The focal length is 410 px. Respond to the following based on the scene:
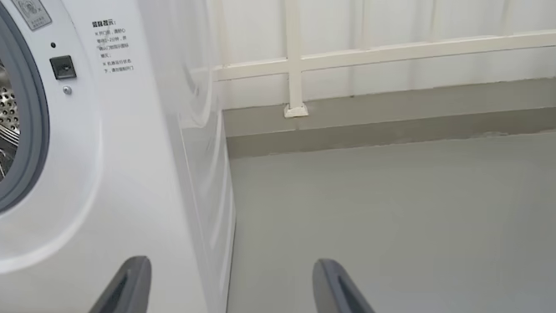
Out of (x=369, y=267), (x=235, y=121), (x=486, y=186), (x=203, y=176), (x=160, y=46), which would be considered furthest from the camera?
(x=235, y=121)

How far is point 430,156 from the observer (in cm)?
110.5

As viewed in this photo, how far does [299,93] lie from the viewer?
1.18 metres

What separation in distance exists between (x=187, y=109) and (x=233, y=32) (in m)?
0.69

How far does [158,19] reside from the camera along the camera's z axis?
40.1 cm

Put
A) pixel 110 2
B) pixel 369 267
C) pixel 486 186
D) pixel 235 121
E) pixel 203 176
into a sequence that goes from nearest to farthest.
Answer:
pixel 110 2
pixel 203 176
pixel 369 267
pixel 486 186
pixel 235 121

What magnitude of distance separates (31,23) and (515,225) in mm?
837

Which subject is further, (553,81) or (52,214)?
(553,81)

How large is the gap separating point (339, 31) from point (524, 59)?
0.52m

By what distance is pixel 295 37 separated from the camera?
1115mm

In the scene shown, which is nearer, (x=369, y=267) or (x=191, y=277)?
(x=191, y=277)

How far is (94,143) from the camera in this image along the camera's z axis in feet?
1.35

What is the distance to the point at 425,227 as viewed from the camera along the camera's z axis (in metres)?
0.82

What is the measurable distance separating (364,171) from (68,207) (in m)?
0.77

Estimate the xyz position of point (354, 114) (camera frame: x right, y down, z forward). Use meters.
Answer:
(0.213, -0.115, 1.215)

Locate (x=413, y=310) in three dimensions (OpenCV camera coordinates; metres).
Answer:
(0.207, 0.237, 0.639)

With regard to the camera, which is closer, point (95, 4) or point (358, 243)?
point (95, 4)

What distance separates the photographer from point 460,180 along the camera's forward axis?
38.59 inches

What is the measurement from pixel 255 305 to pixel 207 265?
0.18 m

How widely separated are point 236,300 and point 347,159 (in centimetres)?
56.7

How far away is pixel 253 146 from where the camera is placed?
3.738 ft

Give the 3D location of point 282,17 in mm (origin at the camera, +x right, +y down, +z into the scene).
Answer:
(8, -358, 1121)

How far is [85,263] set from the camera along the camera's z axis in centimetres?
46.1
